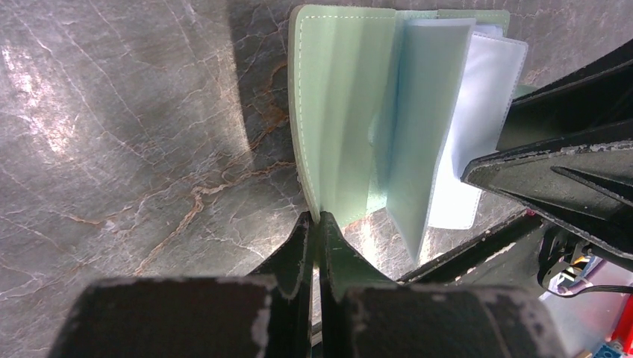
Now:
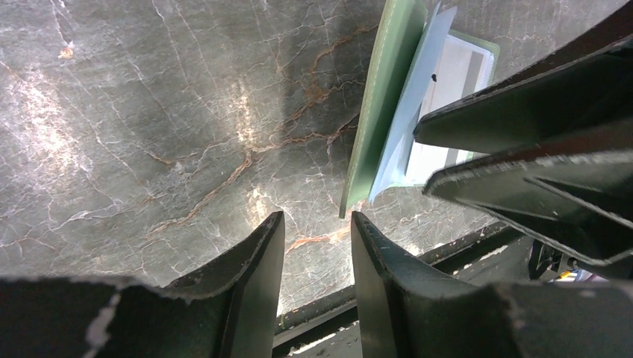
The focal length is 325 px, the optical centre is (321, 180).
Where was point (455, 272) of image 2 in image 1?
[458, 278]
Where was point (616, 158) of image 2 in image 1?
out of view
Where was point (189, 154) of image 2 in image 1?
[121, 209]
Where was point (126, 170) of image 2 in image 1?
[41, 239]
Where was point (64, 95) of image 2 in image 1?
out of view
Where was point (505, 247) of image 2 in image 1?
[513, 244]
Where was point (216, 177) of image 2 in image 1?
[162, 229]
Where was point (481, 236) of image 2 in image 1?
[486, 233]
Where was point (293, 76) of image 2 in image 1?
[244, 99]
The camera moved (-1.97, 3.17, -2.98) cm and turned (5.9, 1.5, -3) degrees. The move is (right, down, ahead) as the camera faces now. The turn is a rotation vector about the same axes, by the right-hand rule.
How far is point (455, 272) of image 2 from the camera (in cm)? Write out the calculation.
In image 1: (458, 278)
Lens distortion: small
Without the rotation = (458, 278) rotated by (-5.9, -1.5, 3) degrees = (447, 322)
Shift in y = 322 - 272 = 50 px
Pixels from centre = 322 - 180 = 142 px
Depth = (focal length * move down - pixels from centre * move ahead) / shift = (325 * 3.17 - 142 * (-2.98)) / 50 = (1030.25 - (-423.16)) / 50 = 1453.41 / 50 = 29.1 cm
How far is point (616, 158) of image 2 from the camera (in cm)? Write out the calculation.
In image 1: out of view, so can't triangulate
Depth by eye ≈ 10.3 cm
